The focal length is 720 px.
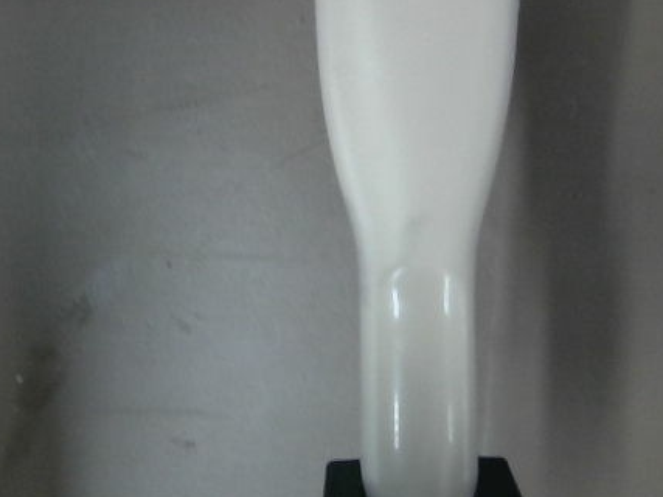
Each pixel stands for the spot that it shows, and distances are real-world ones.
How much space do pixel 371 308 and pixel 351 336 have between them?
0.107m

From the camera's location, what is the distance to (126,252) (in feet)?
0.901

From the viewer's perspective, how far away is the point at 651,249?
24.1 centimetres

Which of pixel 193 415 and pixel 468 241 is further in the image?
pixel 193 415

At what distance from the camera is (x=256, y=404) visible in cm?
27.5

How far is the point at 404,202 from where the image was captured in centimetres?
15.5

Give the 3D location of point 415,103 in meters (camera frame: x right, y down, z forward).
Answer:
(0.018, -0.031, 0.154)

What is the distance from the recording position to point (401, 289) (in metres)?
0.155

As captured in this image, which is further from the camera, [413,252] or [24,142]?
[24,142]

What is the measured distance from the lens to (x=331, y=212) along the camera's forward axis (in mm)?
258

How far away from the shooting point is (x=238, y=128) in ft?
0.854

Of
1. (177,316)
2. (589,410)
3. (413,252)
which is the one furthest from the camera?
(177,316)

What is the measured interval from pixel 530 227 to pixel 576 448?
82mm

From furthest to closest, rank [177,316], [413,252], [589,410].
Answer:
[177,316]
[589,410]
[413,252]

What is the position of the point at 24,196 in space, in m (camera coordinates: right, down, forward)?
(-0.117, -0.020, 0.280)

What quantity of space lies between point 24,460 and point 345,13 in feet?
0.773

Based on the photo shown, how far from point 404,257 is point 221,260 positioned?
0.126 m

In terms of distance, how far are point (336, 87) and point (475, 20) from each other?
0.033m

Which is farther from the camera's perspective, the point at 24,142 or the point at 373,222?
the point at 24,142

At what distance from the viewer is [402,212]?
0.509ft

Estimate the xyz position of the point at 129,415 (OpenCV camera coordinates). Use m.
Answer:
(-0.078, 0.065, 0.285)

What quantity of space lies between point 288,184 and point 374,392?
11.9cm

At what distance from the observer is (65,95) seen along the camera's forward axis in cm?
27.1
